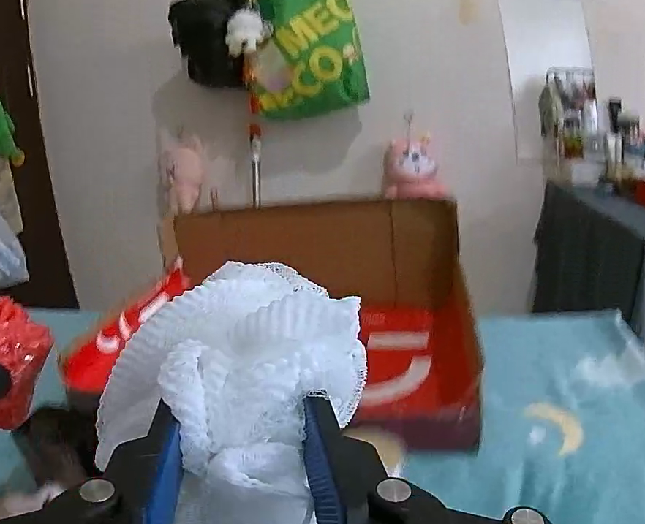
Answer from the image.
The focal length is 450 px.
sensor-to-pixel x=485, y=48 distance: 1198 mm.
lens-to-pixel x=325, y=77 distance: 1139 mm.
depth reading for pixel x=451, y=202: 474 mm.
extra depth of pixel x=220, y=84 over pixel x=208, y=351: 1152 mm.
pixel x=450, y=83 range from camera: 1256 mm.
pixel x=251, y=401 distance to camera: 106 mm.
